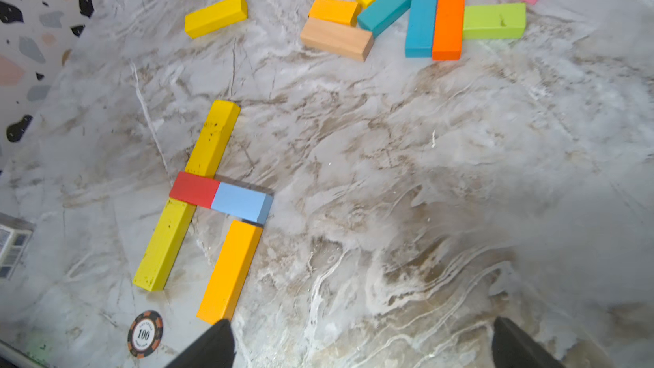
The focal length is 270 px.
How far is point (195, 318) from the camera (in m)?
0.267
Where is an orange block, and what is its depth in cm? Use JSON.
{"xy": [450, 12], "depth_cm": 28.9}
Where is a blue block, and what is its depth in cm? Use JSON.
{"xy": [389, 6], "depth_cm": 30.9}
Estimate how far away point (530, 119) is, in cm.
25.3
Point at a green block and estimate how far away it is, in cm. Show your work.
Pixel: (497, 21)
Edge pixels: (493, 5), (494, 39)
Size in the image = sqrt((494 - 493)**2 + (39 - 5)**2) = 34 px
Physical size ~ 3.3 cm
Depth = focal length * physical size / size in the image = 270 * 3.3 / 34 = 26.2 cm
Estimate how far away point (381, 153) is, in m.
0.275
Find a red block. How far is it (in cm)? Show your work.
Pixel: (195, 188)
Edge pixels: (190, 203), (198, 176)
Size in the image = sqrt((198 - 190)**2 + (203 - 176)**2) = 28 px
Physical size ~ 3.0 cm
Depth = focal length * physical size / size in the image = 270 * 3.0 / 28 = 28.9 cm
